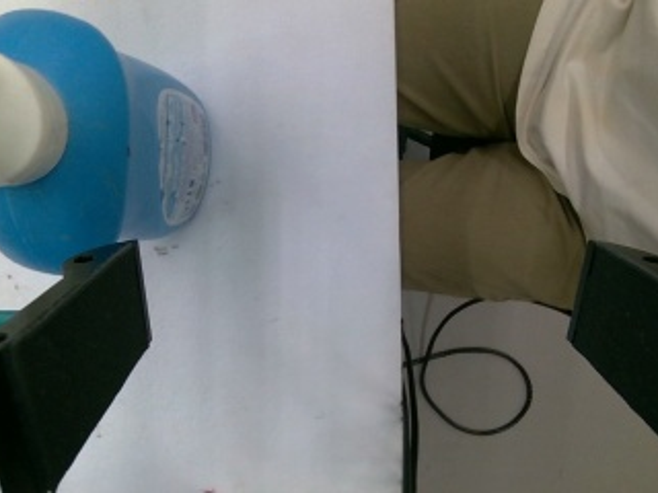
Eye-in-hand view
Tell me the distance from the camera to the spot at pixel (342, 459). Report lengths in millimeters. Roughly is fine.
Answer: 336 mm, roughly.
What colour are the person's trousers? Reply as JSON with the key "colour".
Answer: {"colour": "khaki"}
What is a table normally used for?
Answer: It gives a flat surface for placing things or working on.
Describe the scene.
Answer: A container with a pale cap stands on a white tabletop at the upper left, between two dark gripper fingers at the edges of the view. To the right of the table, a person is seated with their legs partly visible. A looped cable lies on the floor below.
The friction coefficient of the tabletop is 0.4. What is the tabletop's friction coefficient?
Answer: It is 0.4.
